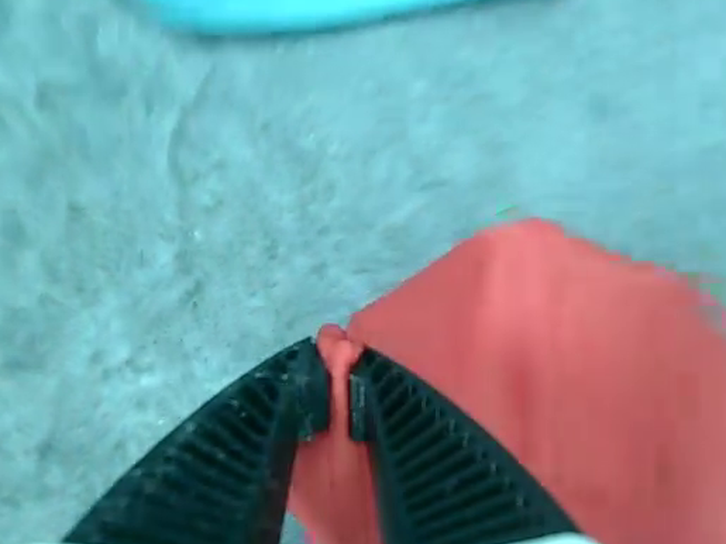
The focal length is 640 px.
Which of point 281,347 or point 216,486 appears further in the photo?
point 281,347

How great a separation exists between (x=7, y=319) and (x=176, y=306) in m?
0.043

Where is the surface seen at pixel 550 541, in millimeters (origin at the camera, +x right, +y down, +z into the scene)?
(23, 34, 79)

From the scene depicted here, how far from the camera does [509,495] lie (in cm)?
9.0

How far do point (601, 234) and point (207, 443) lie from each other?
130 millimetres

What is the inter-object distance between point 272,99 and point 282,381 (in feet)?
0.272

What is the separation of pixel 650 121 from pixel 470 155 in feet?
0.169

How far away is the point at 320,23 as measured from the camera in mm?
167

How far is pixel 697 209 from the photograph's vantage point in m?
0.185

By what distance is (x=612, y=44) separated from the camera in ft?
0.572

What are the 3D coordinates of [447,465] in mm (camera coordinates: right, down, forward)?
(13, 29, 96)

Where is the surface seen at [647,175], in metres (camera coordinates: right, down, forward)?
(0.081, -0.027, 0.181)

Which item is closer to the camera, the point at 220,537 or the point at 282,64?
the point at 220,537

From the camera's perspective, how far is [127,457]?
0.592 feet

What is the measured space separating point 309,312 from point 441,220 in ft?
0.148

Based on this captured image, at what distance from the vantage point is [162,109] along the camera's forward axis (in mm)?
167

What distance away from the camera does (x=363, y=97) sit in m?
0.172

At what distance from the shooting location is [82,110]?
0.165 metres

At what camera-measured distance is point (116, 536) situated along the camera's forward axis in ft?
0.268

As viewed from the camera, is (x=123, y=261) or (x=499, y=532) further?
(x=123, y=261)
